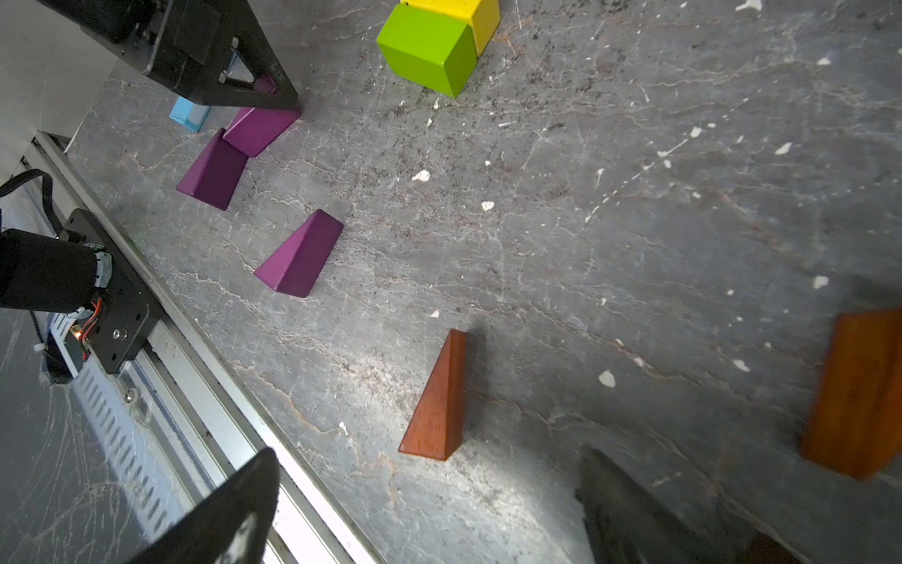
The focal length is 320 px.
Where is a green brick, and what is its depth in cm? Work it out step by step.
Position in the image: (427, 43)
Endpoints: (382, 30), (475, 66)
Apparent size = sqrt((475 - 382)^2 + (66 - 30)^2) = 100 px
Physical size ≈ 6.7 cm
Depth = focal length * physical size / apparent size = 320 * 6.7 / 100 = 21.4 cm
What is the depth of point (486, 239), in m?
0.195
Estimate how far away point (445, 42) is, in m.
0.197
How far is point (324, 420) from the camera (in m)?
0.208
